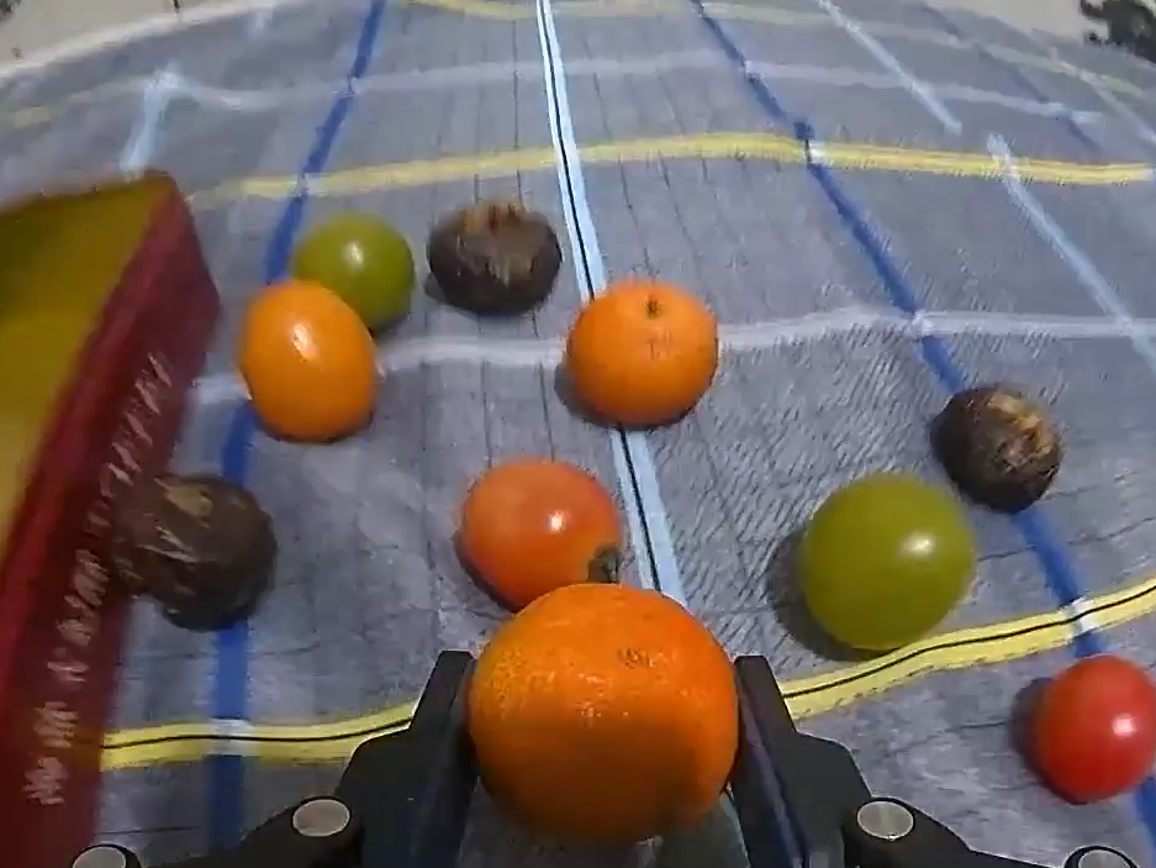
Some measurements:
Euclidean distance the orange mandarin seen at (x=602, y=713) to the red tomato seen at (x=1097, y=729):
10.0cm.
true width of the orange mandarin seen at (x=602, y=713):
3.7cm.
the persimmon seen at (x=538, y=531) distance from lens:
13.9cm.
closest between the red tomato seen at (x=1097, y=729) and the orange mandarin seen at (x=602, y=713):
The orange mandarin.
